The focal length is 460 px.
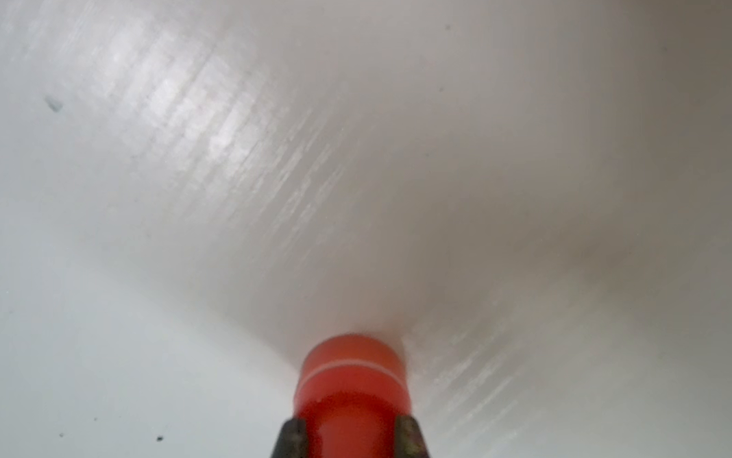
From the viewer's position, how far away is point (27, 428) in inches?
4.54

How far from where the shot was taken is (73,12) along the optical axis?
0.072 meters

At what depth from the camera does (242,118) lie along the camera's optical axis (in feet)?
0.268

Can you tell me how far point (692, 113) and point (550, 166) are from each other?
2.6 cm

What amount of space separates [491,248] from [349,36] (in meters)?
0.049

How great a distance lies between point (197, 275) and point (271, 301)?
0.016m

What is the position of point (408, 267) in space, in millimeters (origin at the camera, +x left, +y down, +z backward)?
(-9, 7, -98)

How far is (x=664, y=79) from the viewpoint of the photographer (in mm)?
82

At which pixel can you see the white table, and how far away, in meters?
(35, 69), 0.076 meters

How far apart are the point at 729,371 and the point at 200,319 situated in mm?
122

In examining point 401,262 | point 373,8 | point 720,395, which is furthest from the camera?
point 720,395

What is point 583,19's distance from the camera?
77 millimetres

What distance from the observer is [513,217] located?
93mm

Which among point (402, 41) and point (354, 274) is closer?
point (402, 41)

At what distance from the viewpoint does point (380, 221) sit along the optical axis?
0.304ft

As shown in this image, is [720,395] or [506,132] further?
[720,395]

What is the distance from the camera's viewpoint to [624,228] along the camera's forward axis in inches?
3.76

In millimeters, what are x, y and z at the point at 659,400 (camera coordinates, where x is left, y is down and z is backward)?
(-70, 38, -117)
